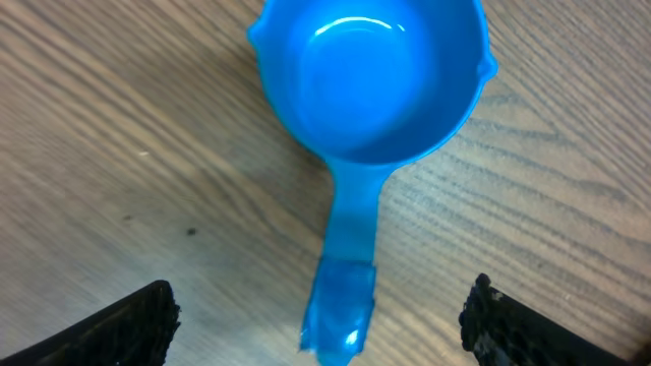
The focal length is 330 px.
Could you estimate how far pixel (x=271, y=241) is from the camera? about 17.6 centimeters
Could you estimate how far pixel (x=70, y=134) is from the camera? about 16.6 centimeters
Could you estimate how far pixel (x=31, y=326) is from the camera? about 17.4 centimeters
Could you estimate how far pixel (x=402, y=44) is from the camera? about 16.7 centimeters
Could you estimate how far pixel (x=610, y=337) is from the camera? about 19.0 centimeters
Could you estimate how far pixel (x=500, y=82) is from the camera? about 17.4 centimeters
